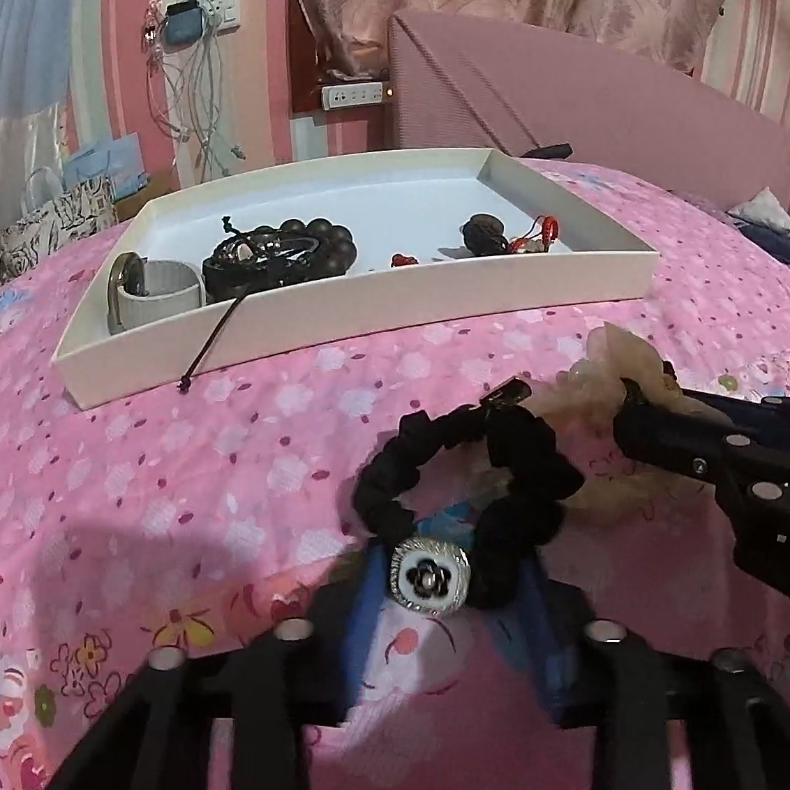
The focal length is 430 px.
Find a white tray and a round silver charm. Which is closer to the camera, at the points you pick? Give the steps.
White tray: pixel (407, 203), depth ≈ 31.0 cm
Round silver charm: pixel (430, 571), depth ≈ 11.1 cm
Depths: 11.1 < 31.0
Closer: round silver charm
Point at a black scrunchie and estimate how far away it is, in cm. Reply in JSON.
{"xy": [527, 518], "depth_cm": 11.6}
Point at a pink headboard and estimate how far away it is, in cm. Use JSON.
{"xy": [473, 83], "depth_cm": 75.2}
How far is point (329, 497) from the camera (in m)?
0.137
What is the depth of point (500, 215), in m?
0.304
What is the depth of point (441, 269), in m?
0.182
